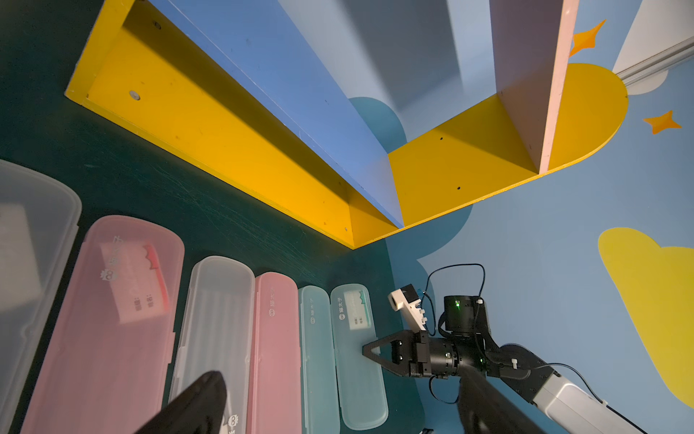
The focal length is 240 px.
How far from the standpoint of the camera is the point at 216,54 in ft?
0.689

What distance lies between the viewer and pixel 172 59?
1.046 feet

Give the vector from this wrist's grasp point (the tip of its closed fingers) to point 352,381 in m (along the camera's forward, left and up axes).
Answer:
(0.305, -0.017, -0.172)

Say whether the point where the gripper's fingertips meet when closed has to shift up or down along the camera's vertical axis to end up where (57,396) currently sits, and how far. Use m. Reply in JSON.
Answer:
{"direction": "down", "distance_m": 0.050}

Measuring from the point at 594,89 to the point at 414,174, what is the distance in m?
0.315

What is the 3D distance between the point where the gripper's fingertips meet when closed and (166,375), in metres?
0.212

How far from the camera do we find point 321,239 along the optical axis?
1.675ft

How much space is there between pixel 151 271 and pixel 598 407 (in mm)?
537

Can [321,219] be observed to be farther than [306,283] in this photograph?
Yes

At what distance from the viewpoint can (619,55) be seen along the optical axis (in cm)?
58.0

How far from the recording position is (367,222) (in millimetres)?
603

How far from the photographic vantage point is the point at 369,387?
0.394 m

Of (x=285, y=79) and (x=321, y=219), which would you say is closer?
(x=285, y=79)

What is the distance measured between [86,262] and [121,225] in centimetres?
3.9

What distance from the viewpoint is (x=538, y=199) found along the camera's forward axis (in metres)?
0.681

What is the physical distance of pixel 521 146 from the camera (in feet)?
1.476

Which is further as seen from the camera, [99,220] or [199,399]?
[99,220]

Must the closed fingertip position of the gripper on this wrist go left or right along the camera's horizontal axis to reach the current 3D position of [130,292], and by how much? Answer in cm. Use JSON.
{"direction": "left", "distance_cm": 18.5}

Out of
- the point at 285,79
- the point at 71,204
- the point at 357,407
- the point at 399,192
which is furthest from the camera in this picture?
the point at 399,192

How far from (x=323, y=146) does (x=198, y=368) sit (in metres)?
0.271

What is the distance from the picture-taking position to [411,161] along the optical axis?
574mm

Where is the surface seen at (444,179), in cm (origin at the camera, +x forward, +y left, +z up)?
(52.0, -21.8, 11.3)

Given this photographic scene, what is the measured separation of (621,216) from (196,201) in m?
0.899

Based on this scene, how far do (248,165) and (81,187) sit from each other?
19.5 cm

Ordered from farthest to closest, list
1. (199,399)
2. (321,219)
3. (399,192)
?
(399,192)
(321,219)
(199,399)

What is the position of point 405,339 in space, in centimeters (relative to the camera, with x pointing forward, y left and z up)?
(40.5, -10.4, -16.1)

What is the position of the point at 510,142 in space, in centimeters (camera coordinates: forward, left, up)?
(46.3, -32.1, 16.7)
